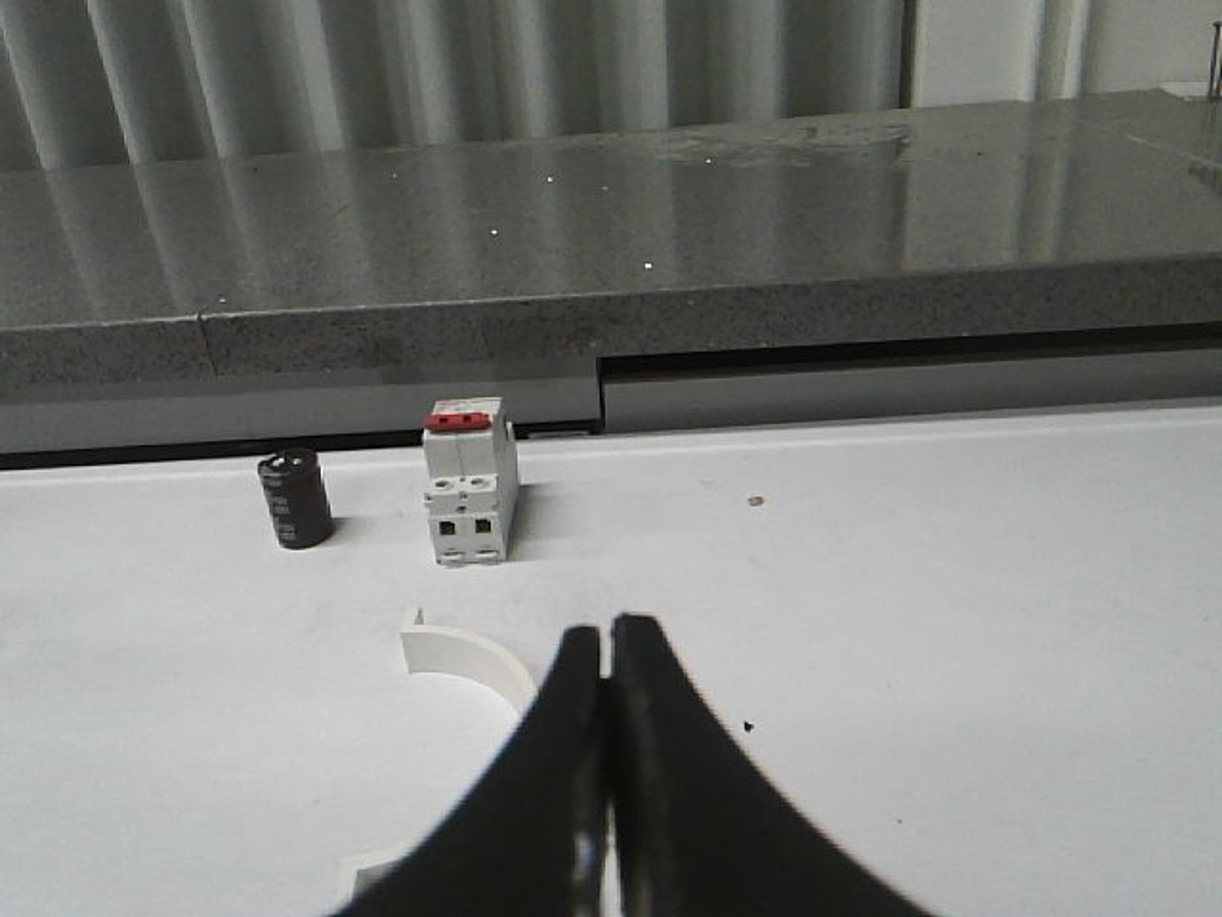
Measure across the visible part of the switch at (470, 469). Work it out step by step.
True size ≈ 8.4 cm
Edges: (468, 398), (474, 562)
Size in pixels = √((474 - 468)² + (562 - 398)²) = 164 px
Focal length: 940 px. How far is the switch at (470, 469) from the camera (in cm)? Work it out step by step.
Depth = focal length · true size / size in pixels = 940 · 8.4 / 164 = 48.1 cm
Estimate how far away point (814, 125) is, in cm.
98.3
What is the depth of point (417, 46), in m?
0.99
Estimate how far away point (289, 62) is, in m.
1.02
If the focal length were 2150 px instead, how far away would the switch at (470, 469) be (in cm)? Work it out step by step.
Depth = focal length · true size / size in pixels = 2150 · 8.4 / 164 = 110.1 cm
